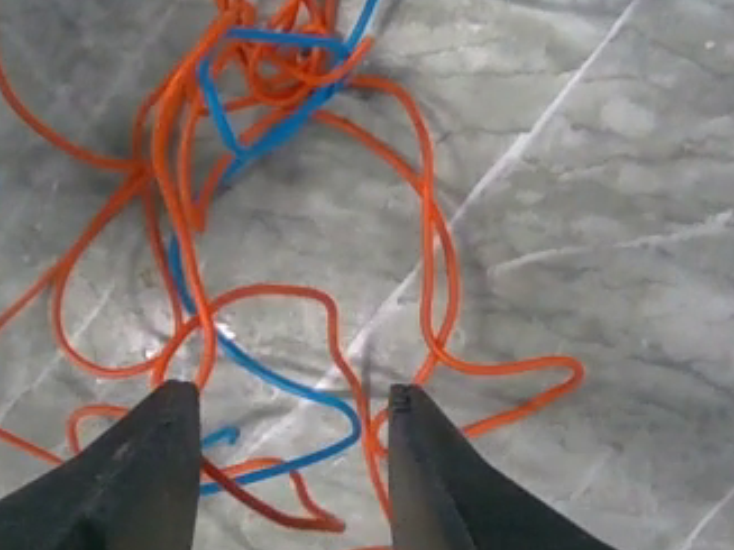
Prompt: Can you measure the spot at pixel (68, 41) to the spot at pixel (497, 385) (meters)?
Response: Straight line: 0.122 meters.

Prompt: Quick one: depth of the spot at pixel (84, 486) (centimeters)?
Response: Depth: 9.8 centimeters.

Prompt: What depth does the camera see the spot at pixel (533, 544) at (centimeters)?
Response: That's 8.4 centimeters.

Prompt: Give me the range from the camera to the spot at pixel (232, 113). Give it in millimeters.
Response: 208 millimeters, roughly.

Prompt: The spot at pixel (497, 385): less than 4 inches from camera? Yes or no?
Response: no

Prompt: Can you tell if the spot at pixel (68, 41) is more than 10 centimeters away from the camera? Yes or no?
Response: yes

